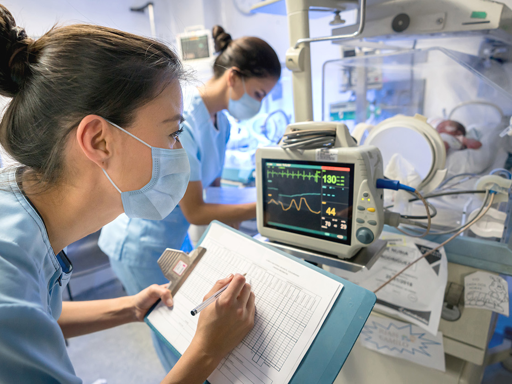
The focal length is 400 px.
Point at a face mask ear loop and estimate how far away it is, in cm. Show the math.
Position in the image: (128, 133)
Edge pixels: (104, 118), (151, 147)
Size in pixels = √((151 − 104)² + (147 − 118)²) = 55 px
Real size ≈ 8.7 cm
Distance from the camera = focal length × real size / size in pixels = 400 × 8.7 / 55 = 63.3 cm
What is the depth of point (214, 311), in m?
0.585
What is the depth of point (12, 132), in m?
0.627
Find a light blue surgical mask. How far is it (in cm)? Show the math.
Position in the image: (158, 184)
Edge pixels: (138, 217), (180, 148)
Size in pixels = √((180 − 138)² + (217 − 148)²) = 81 px
Real size ≈ 14.2 cm
Distance from the camera = focal length × real size / size in pixels = 400 × 14.2 / 81 = 70.1 cm
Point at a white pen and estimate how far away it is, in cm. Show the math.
Position in the image: (209, 299)
Edge pixels: (189, 314), (247, 272)
Size in pixels = √((247 − 189)² + (314 − 272)²) = 72 px
Real size ≈ 10.6 cm
Distance from the camera = focal length × real size / size in pixels = 400 × 10.6 / 72 = 58.9 cm
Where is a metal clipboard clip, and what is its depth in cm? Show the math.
Position in the image: (178, 265)
Edge pixels: (167, 278), (198, 247)
Size in pixels = √((198 − 167)² + (278 − 247)²) = 44 px
Real size ≈ 8.6 cm
Distance from the camera = focal length × real size / size in pixels = 400 × 8.6 / 44 = 78.2 cm
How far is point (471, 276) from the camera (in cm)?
79.0
